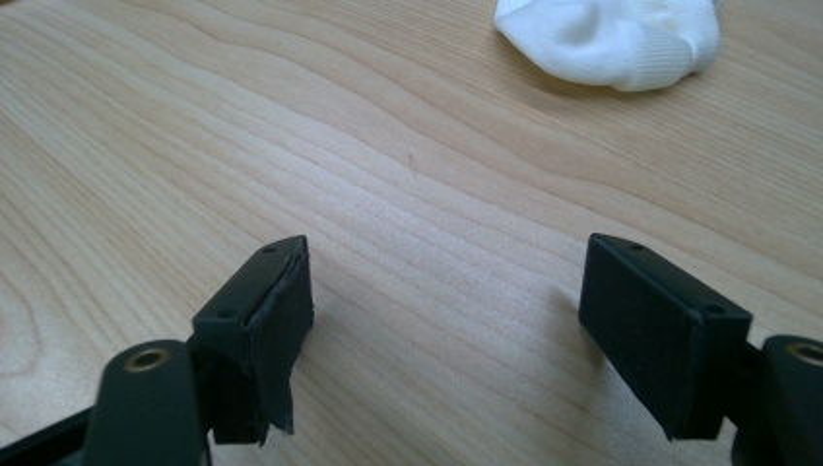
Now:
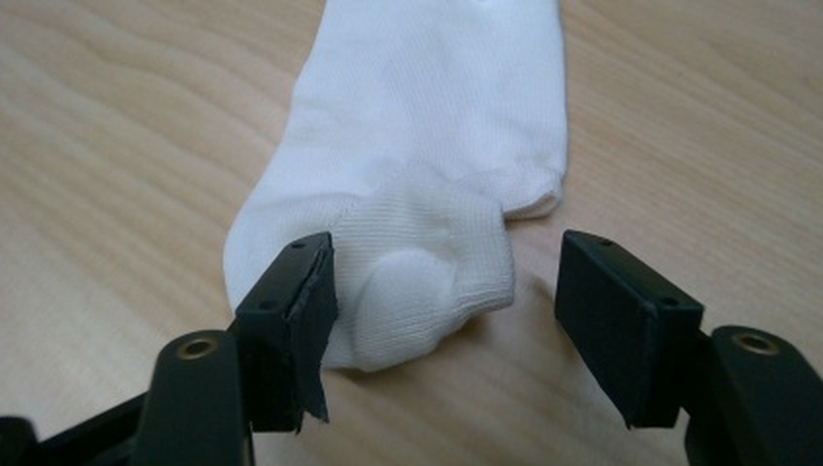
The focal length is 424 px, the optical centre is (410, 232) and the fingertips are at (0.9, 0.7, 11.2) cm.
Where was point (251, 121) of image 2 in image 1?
[361, 90]
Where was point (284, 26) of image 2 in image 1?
[377, 13]
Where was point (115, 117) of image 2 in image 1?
[231, 86]
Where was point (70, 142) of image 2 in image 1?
[192, 107]
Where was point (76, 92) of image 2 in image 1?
[192, 65]
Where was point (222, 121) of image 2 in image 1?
[332, 90]
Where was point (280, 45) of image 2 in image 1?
[376, 28]
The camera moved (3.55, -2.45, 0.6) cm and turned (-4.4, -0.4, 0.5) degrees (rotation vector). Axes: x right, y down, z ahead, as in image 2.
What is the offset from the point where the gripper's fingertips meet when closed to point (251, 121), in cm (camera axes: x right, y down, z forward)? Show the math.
Same point in image 1: (361, 90)
Lens distortion: small
Without the rotation = (361, 90) rotated by (4.4, 0.4, -0.5) degrees = (361, 53)
Shift in x = 361 − 251 = 110 px
Pixels from centre = 361 − 410 = -49 px
Depth = (focal length × move right − pixels from centre × move ahead) / shift = (424 × 3.55 − (-49) × 0.6) / 110 = (1505.2 − (-29.4)) / 110 = 1534.6 / 110 = 14.0 cm
Right of the camera = (x − centre x) × depth / focal length = (251 − 410) × 14.0 / 424 = -5.2 cm
Down from the camera = (y − centre y) × depth / focal length = (121 − 232) × 14.0 / 424 = -3.7 cm
Offset = (right, down, depth) − fingertips = (-5.2, -3.7, 14.0) − (0.9, 0.7, 11.2) = (-6.1, -4.4, 2.8) cm
Between the fingers? no
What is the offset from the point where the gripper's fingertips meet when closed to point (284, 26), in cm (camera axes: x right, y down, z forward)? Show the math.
Same point in image 1: (377, 13)
Lens distortion: small
Without the rotation = (377, 13) rotated by (4.4, 0.4, -0.5) degrees = (376, -30)
Shift in x = 376 − 284 = 92 px
Pixels from centre = 376 − 410 = -34 px
Depth = (focal length × move right − pixels from centre × move ahead) / shift = (424 × 3.55 − (-34) × 0.6) / 92 = (1505.2 − (-20.4)) / 92 = 1525.6 / 92 = 16.6 cm
Right of the camera ≈ -5.0 cm
Down from the camera ≈ -8.2 cm
Offset = (right, down, depth) − fingertips = (-5.0, -8.2, 16.6) − (0.9, 0.7, 11.2) = (-5.9, -8.9, 5.4) cm
Between the fingers? no
